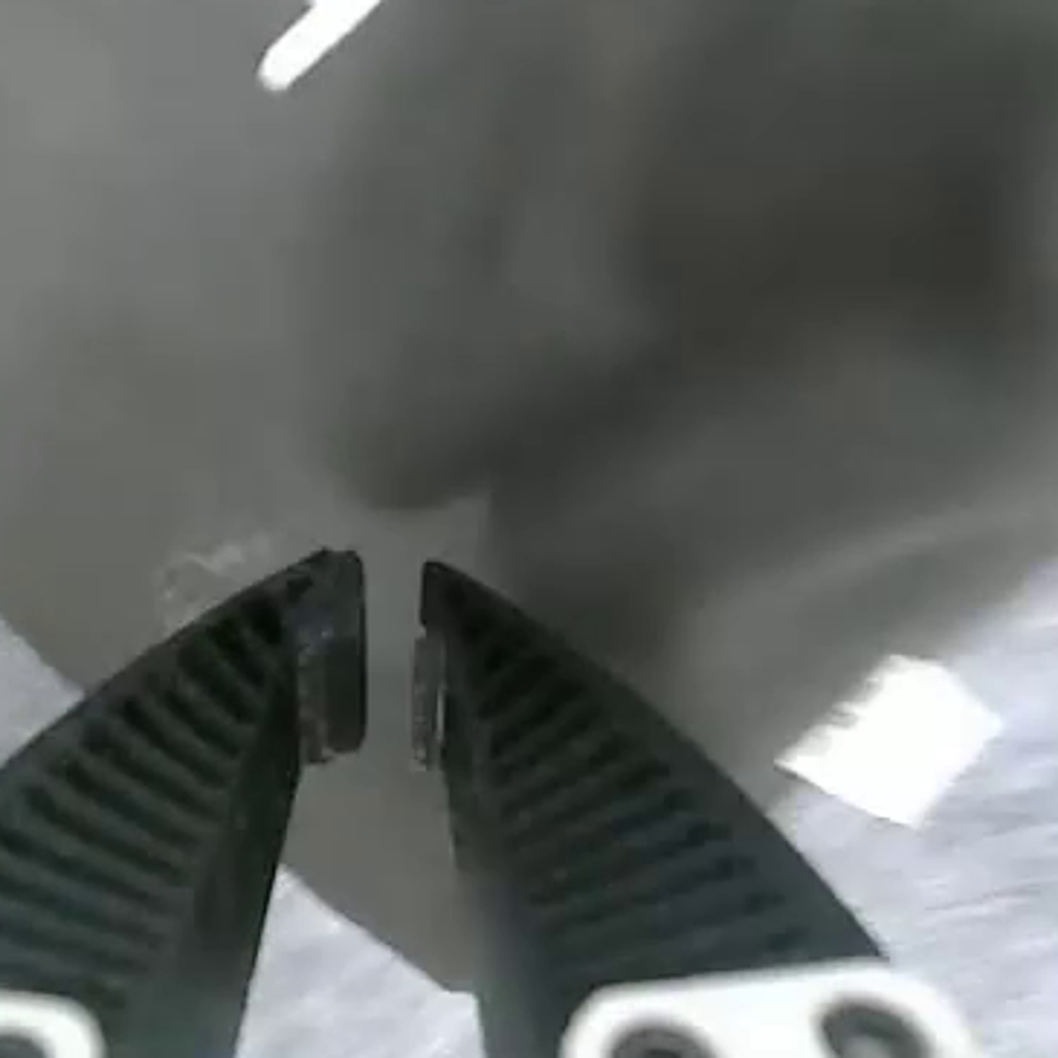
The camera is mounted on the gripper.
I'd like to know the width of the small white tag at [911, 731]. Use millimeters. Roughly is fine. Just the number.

32

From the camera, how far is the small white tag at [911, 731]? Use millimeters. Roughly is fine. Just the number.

247

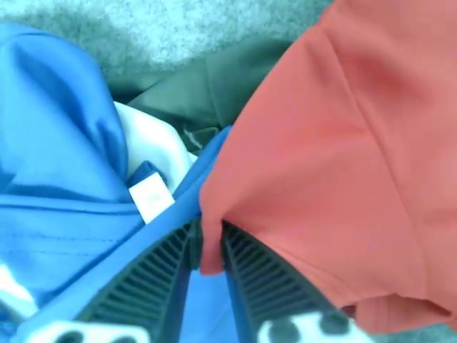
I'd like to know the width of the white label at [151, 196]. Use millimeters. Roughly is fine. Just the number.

14

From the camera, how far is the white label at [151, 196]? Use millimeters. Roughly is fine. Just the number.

129

